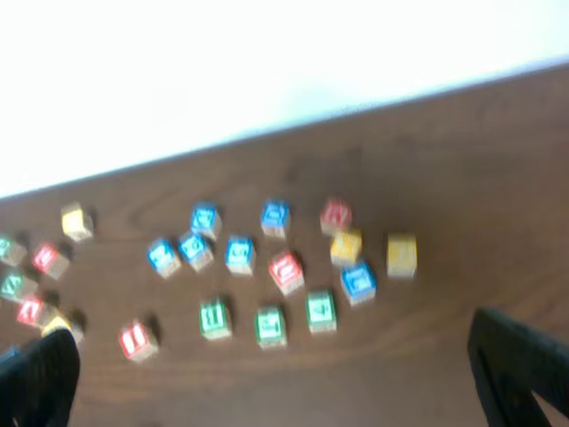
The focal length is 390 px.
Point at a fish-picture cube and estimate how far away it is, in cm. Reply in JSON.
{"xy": [161, 255], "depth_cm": 49.4}
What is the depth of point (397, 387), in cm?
39.5
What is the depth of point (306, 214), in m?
0.52
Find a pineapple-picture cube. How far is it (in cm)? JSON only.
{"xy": [213, 312], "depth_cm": 44.1}
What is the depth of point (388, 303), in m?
0.44
